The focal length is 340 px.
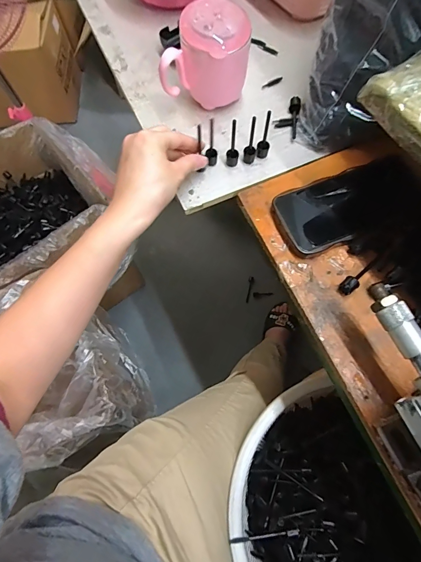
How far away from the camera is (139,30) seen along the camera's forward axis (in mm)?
512

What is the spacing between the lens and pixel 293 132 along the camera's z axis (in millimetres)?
427

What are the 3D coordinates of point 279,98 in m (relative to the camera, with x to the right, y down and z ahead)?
(0.092, -0.245, 0.453)

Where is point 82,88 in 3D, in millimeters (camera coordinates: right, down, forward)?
(-548, -822, 1448)

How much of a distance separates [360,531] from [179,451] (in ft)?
0.775

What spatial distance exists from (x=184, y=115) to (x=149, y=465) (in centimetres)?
44.6

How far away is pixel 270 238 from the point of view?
374 millimetres

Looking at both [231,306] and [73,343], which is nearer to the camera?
[73,343]

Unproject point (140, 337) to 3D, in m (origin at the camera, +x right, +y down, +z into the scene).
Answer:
(-0.222, 0.179, 1.065)

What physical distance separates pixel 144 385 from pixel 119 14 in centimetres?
68.7

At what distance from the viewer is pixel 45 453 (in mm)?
529

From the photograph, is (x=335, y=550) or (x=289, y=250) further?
(x=335, y=550)

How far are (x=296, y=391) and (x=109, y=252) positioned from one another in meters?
0.331

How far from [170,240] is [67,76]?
30.86 inches

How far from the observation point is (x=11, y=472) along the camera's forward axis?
0.698 ft

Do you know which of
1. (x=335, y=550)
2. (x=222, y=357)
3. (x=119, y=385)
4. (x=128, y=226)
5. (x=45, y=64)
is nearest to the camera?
(x=128, y=226)

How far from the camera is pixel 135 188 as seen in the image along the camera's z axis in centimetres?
32.0

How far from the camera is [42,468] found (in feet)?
1.733

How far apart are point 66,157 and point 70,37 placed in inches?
37.13

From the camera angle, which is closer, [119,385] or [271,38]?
[271,38]

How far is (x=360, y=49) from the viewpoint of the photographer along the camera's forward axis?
0.332 meters

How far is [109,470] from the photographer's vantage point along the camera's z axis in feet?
1.355

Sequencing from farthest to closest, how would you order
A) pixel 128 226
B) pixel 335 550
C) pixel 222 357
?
pixel 222 357 → pixel 335 550 → pixel 128 226
